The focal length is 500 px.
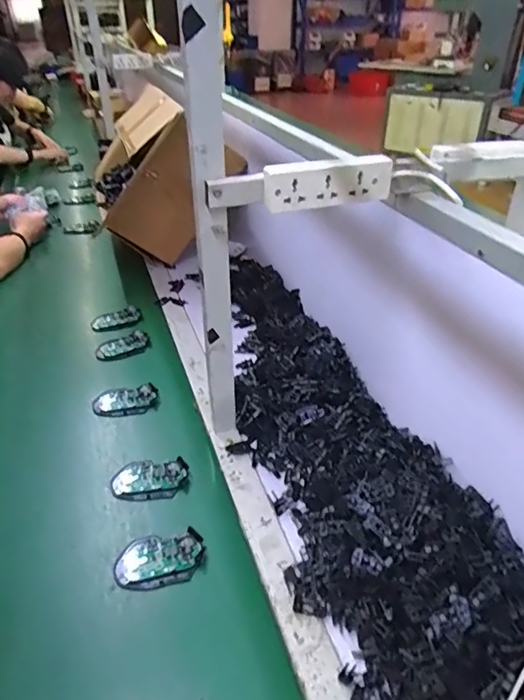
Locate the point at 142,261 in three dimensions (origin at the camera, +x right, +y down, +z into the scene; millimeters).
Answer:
(-340, -252, 1419)

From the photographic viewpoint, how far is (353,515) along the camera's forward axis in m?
0.672

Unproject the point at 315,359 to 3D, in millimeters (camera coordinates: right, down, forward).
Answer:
(97, 18, 902)

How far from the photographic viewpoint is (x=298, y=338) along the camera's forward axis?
0.978m

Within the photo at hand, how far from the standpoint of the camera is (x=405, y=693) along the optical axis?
1.637 feet

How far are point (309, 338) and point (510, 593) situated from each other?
1.747ft

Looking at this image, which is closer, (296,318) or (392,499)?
(392,499)

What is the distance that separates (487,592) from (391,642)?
0.117 m

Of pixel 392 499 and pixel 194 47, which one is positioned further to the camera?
pixel 392 499

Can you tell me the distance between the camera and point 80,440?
0.839 metres

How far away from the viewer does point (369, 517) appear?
25.93 inches

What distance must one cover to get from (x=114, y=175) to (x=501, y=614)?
141.2 centimetres

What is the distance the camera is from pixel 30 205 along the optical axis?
153.4 cm

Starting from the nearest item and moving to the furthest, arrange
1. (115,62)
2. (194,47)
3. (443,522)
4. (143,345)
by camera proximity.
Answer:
(194,47) → (443,522) → (143,345) → (115,62)

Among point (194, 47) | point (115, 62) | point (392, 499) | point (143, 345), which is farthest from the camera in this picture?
point (115, 62)

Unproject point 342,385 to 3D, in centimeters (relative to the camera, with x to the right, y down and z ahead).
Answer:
(14.0, 6.2, 86.6)

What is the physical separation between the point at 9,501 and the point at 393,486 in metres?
0.580

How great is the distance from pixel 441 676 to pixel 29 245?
4.534 ft

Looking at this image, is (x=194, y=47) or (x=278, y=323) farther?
(x=278, y=323)

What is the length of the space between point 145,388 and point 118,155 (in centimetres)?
93.6

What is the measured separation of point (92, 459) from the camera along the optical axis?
0.806m

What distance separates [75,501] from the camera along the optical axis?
757mm

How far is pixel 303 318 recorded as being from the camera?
1.049 m
